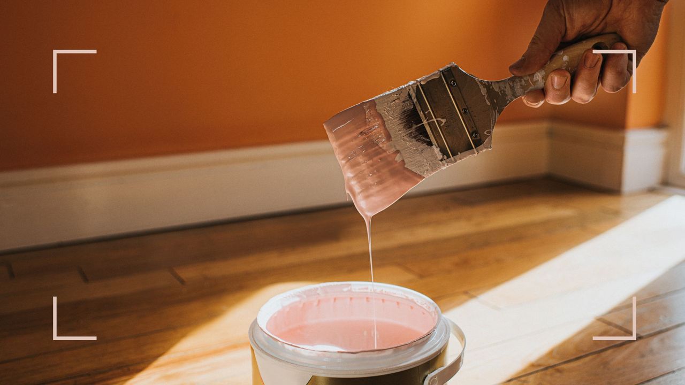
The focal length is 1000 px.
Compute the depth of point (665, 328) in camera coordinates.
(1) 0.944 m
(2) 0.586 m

(1)

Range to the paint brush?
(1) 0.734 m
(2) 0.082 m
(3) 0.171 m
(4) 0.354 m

(1)

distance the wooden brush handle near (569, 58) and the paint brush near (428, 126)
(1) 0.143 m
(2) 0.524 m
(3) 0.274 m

(1)

